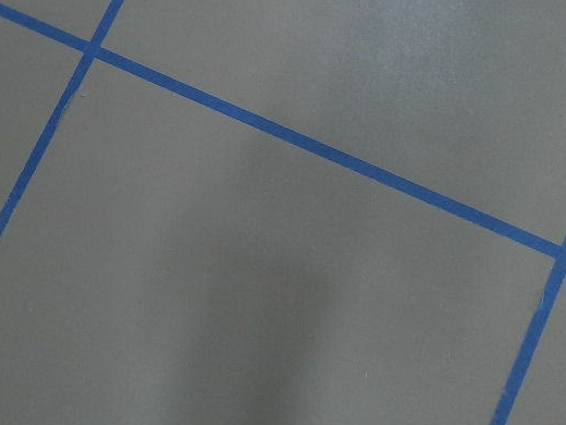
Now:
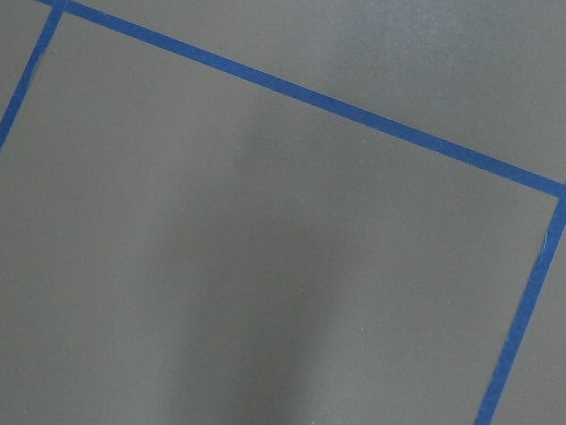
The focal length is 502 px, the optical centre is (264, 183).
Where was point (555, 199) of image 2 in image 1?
[552, 260]
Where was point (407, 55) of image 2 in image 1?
[417, 116]
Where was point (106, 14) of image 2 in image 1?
[135, 63]
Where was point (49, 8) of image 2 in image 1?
[81, 54]
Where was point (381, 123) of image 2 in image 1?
[391, 179]
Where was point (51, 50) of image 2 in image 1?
[81, 94]
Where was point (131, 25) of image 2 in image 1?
[158, 74]
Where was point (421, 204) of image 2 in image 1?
[426, 258]
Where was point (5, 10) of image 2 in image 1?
[39, 53]
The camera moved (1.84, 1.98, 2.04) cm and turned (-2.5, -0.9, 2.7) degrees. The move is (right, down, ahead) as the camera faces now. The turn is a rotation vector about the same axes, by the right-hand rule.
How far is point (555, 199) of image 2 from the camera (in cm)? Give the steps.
In image 1: (552, 260)
Lens distortion: small
With the camera's turn undone = (552, 260) rotated by (2.5, 0.9, -2.7) degrees = (564, 224)
Disparity in y = 224 - 199 = 25 px
Pixels from centre = 224 - 183 = 41 px
Depth = (focal length × move down - pixels from centre × move ahead) / disparity = (502 × 1.98 - 41 × 2.04) / 25 = (993.96 - 83.64) / 25 = 910.32 / 25 = 36.4 cm
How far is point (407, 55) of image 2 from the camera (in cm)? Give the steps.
In image 1: (417, 116)
Lens distortion: small
With the camera's turn undone = (417, 116) rotated by (2.5, 0.9, -2.7) degrees = (423, 86)
Disparity in y = 86 - 55 = 31 px
Pixels from centre = 86 - 183 = -97 px
Depth = (focal length × move down - pixels from centre × move ahead) / disparity = (502 × 1.98 - (-97) × 2.04) / 31 = (993.96 - (-197.88)) / 31 = 1191.84 / 31 = 38.4 cm
